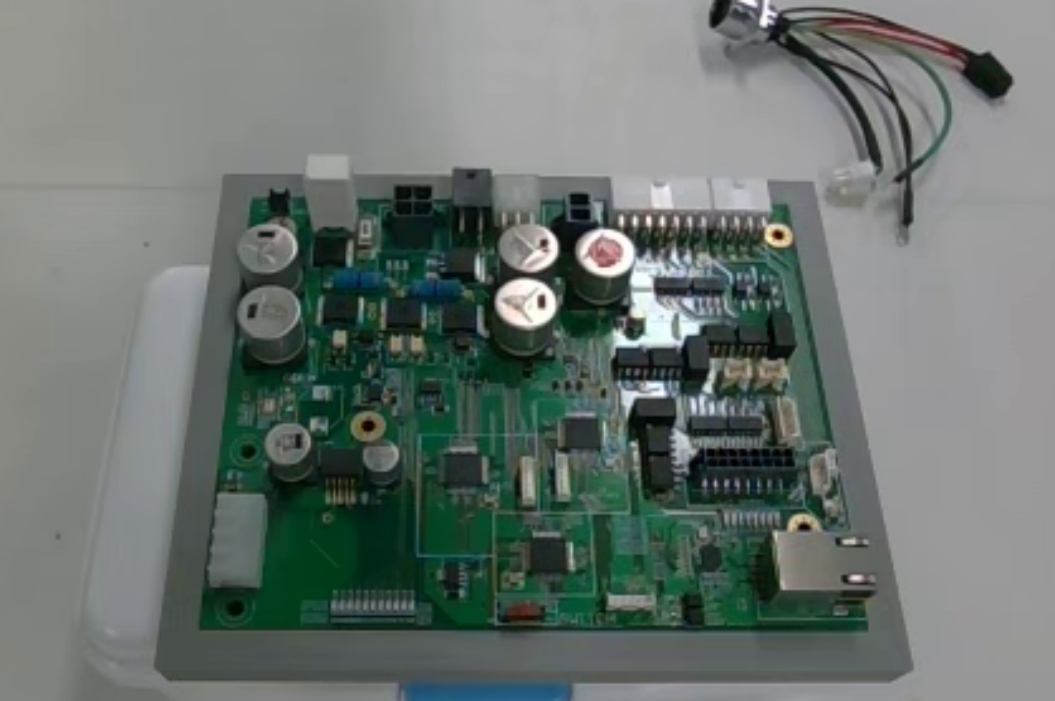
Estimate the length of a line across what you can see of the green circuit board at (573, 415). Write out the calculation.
True size ≈ 17.0 cm
Edge pixels: (226, 414), (827, 417)
Size in pixels = √((827 − 226)² + (417 − 414)²) = 601 px
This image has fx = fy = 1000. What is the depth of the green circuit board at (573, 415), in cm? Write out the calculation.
Depth = focal length × true size ÷ size in pixels = 1000 × 17.0 ÷ 601 = 28.3 cm
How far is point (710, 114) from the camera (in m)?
0.54
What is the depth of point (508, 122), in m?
0.53
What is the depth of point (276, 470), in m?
0.27
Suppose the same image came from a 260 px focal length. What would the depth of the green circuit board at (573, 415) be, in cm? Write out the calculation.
Depth = focal length × true size ÷ size in pixels = 260 × 17.0 ÷ 601 = 7.4 cm
